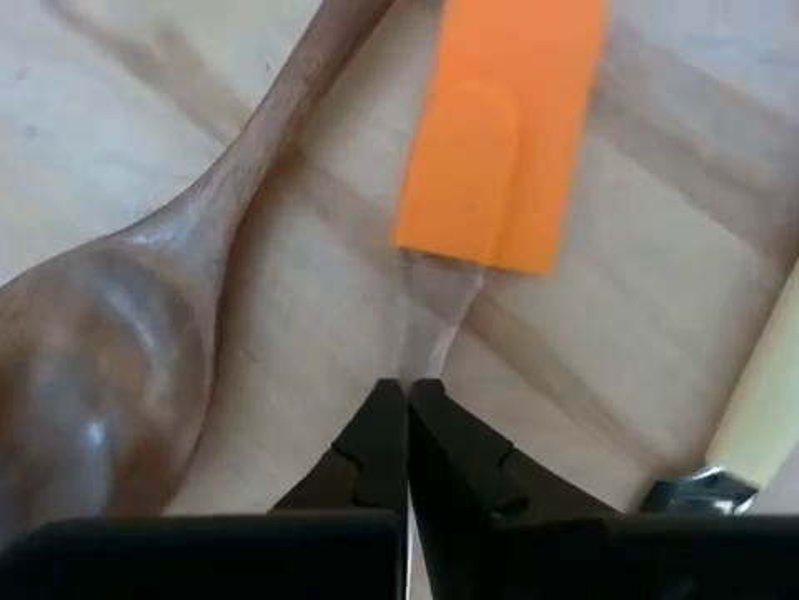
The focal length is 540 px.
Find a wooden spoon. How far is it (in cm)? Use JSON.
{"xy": [99, 367], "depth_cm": 10.1}
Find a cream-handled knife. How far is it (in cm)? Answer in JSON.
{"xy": [796, 360], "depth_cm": 9.3}
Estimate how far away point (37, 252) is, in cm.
12.0
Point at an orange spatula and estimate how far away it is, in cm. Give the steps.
Position in the image: (500, 124)
Edge pixels: (423, 107), (578, 141)
Apparent span = sqrt((578 - 423)**2 + (141 - 107)**2) = 159 px
Physical span ~ 2.9 cm
Distance = focal length * physical span / apparent span = 540 * 2.9 / 159 = 9.8 cm
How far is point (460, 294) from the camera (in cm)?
10.7
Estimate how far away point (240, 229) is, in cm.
11.2
